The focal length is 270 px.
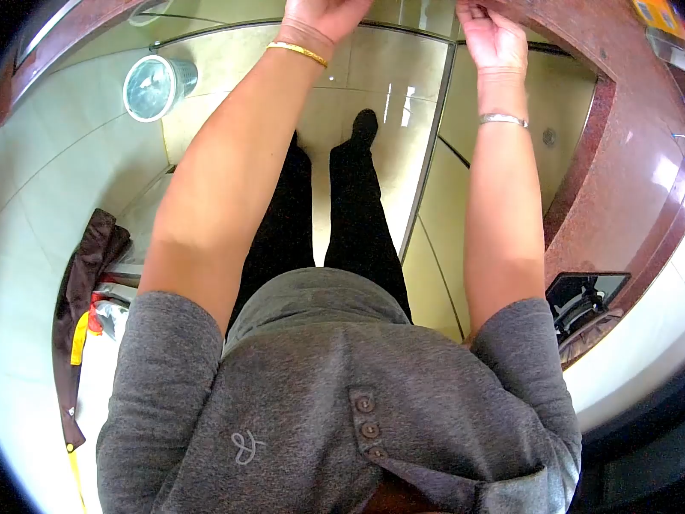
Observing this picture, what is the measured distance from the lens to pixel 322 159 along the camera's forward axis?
3.053ft

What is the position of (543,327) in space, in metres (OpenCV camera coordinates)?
(0.170, 0.060, 0.171)

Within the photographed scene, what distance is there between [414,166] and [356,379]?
3.500ft

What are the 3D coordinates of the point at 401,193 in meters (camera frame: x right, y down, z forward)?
(0.270, -0.296, 1.182)

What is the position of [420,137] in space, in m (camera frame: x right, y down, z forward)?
(0.319, -0.501, 0.990)

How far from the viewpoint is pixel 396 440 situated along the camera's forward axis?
0.147 meters

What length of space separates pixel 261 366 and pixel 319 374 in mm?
42

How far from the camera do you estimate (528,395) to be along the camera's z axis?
14.6 cm

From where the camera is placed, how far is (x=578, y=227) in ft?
0.983

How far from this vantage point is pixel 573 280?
472 mm

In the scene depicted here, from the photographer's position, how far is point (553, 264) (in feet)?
1.174

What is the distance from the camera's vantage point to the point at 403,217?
123.1cm

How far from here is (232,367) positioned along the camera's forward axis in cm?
16.0

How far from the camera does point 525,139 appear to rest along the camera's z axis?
21.1 cm
